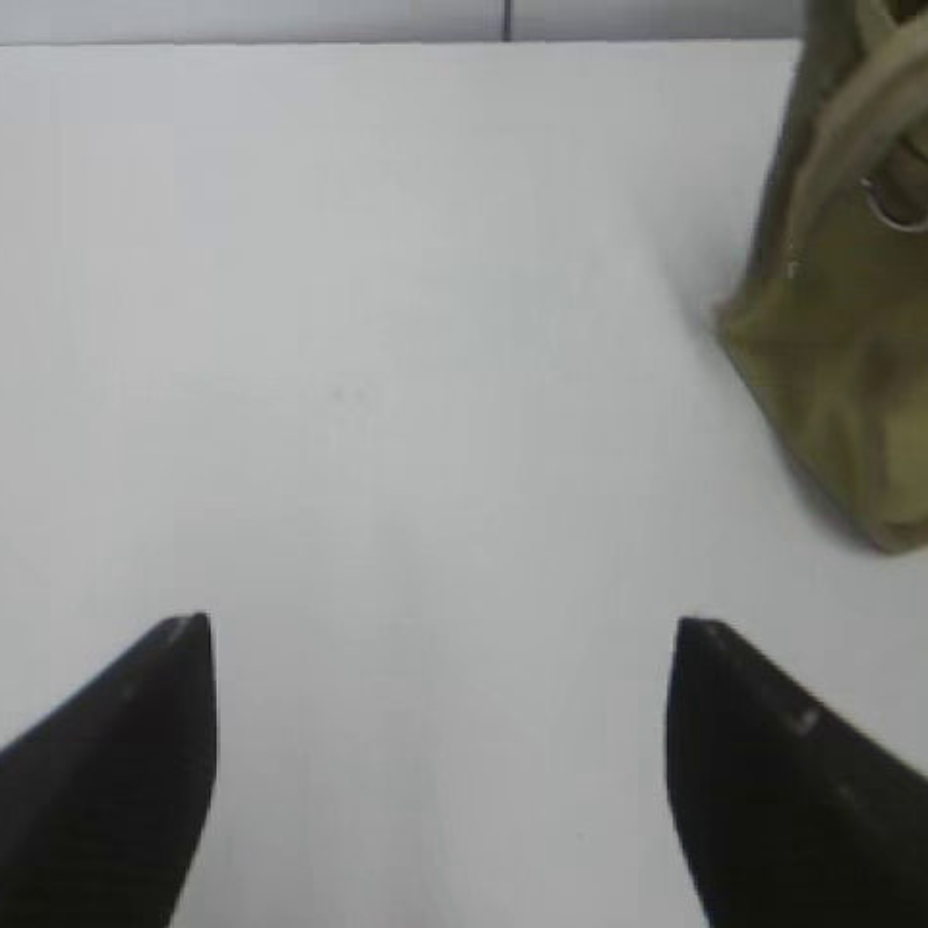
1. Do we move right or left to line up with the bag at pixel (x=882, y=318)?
Right, that's it.
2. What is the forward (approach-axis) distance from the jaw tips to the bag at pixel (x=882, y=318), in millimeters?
294 mm forward.
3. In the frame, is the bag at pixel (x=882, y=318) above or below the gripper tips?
In the frame, the bag at pixel (x=882, y=318) is above the gripper tips.
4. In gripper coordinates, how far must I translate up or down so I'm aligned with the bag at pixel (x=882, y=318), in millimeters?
Shift 27 mm down.
